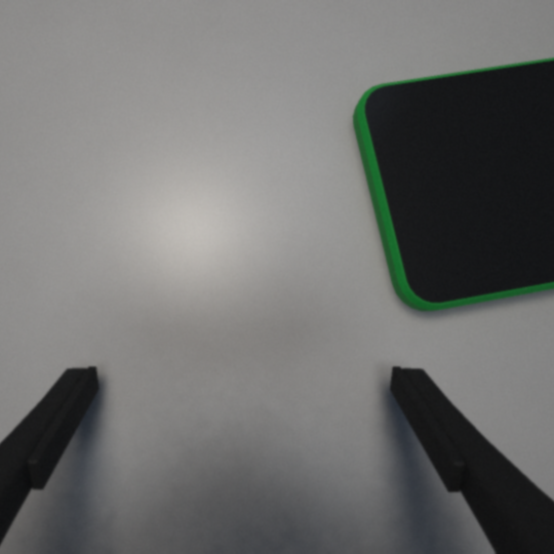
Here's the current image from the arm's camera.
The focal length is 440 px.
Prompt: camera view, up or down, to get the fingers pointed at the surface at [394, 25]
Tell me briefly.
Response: Up, in the image.

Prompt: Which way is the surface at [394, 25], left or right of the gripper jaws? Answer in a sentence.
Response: Pretty sure it's right.

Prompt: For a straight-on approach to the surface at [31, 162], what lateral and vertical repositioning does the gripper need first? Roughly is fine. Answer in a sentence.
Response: You'd go 7 cm to the left and 6 cm up.

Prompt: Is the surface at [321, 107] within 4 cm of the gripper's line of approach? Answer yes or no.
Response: no

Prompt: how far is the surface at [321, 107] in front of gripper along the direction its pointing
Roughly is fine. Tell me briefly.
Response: About 5 cm.

